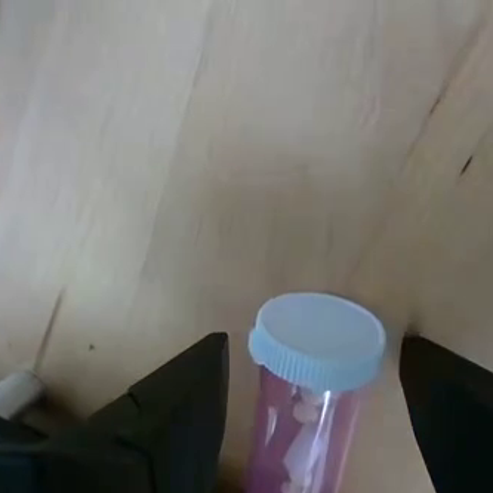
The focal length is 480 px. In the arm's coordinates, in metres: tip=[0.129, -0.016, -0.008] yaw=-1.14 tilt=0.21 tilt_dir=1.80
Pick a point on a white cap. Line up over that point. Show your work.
White cap: pixel (317, 335)
Going straight down, the gripper lands at: (314, 354)
Offset right in the image ≈ 0.001 m
Offset up in the image ≈ 0.009 m
Image right, in the arm's axes = (cos(yaw), sin(yaw)) = (cos(-1.14), sin(-1.14)) = (0.418, -0.909)
Image up, in the arm's axes = (-sin(yaw), cos(yaw)) = (0.909, 0.418)
Move = offset right · image right + offset up · image up = 0.001 · (0.418, -0.909) + 0.009 · (0.909, 0.418) = (0.009, 0.003) m
Goal = tip + move = (0.129, -0.016) + (0.009, 0.003) = (0.138, -0.013) m
Distance to move = √(0.009² + 0.003²) = 0.009 m
Lined up to begin with (within 0.02 m)? 0.009 < 0.02, so yes
